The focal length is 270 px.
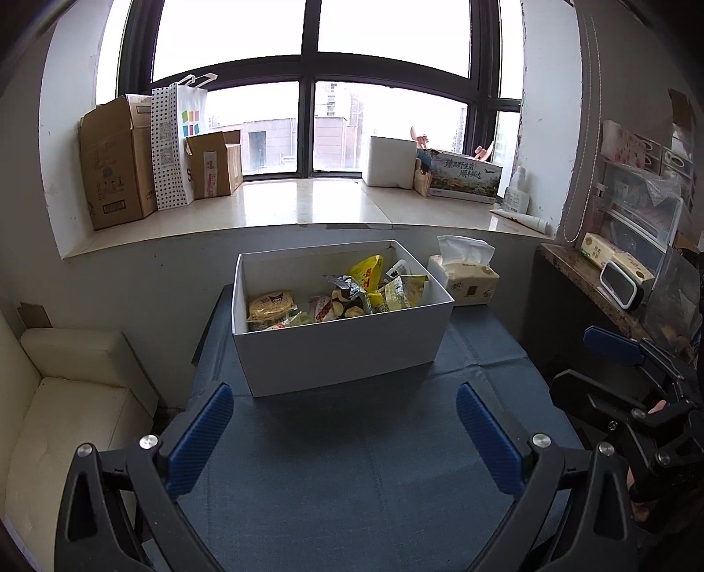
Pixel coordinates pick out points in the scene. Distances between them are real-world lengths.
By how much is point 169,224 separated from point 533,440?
2.408 feet

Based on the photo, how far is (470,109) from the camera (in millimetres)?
848

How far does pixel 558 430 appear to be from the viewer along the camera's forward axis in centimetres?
29.1

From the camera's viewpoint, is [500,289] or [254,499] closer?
[254,499]

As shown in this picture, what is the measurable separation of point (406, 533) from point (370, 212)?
2.025 feet

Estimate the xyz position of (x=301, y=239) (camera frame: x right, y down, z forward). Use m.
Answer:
(-0.096, -0.136, 0.542)

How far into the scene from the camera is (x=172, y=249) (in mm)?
496

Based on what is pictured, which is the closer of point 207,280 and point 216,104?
point 207,280

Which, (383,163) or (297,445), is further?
(383,163)

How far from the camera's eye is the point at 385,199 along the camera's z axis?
716 mm

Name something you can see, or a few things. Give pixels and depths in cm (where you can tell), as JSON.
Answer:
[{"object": "blue-clothed table", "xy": [352, 475], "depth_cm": 26.6}, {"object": "dark side counter", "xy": [584, 276]}, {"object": "tissue pack", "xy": [469, 282], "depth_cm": 50.2}, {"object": "white cardboard box", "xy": [343, 352], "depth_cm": 33.5}, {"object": "cream sofa", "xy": [66, 396]}, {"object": "silver-grey packet", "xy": [348, 288], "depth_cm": 36.1}]

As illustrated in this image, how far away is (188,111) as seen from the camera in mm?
572

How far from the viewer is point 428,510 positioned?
22.8 centimetres

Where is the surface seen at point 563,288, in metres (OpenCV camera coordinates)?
(0.794, -0.061, 0.760)

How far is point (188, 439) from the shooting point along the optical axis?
0.229 ft

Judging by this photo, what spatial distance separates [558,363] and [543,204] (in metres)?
0.86

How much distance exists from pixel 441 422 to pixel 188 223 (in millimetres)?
652

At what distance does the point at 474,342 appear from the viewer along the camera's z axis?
17.87 inches
